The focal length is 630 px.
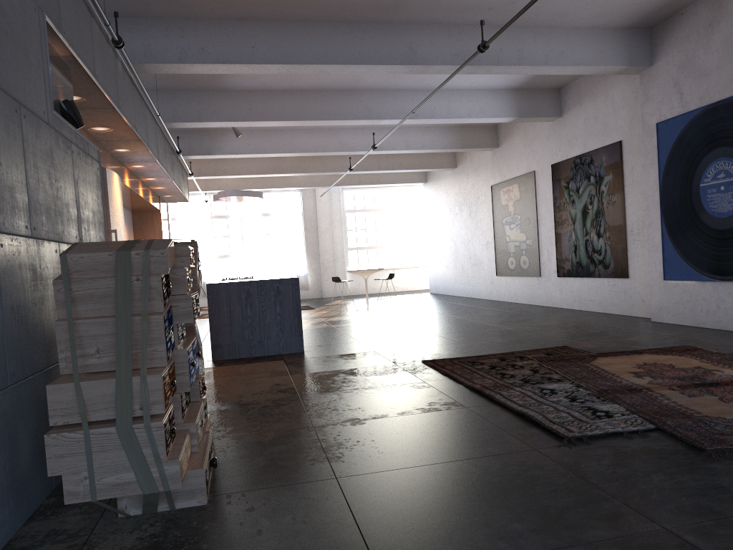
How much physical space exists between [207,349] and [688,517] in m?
7.69

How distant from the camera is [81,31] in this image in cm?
482

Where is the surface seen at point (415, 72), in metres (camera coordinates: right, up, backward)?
(0.28, 2.76, -8.10)

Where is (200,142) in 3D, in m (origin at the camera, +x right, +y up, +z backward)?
(-3.90, 2.95, -12.77)

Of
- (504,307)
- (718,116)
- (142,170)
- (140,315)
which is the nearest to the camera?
(140,315)

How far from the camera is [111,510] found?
9.78ft

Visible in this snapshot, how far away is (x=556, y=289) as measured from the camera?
12.1 meters

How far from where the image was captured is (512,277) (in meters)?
14.0

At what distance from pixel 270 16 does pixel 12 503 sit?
6.04 m

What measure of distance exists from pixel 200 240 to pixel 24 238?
18.4m

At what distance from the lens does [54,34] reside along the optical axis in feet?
13.7

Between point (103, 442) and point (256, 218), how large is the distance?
19.2m

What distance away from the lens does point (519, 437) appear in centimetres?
373

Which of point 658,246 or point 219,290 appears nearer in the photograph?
point 219,290

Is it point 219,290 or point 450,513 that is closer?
point 450,513

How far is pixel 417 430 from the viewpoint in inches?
158

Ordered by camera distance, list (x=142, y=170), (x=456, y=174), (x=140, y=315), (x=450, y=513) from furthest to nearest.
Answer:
1. (x=456, y=174)
2. (x=142, y=170)
3. (x=140, y=315)
4. (x=450, y=513)

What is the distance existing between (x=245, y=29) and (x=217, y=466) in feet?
18.1

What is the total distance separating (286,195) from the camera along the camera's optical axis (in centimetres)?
2155

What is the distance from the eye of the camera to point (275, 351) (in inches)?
317

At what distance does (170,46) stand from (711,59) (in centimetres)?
626

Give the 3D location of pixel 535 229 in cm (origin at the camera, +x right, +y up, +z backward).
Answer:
(286, 119, -1272)

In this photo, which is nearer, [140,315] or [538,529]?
[538,529]
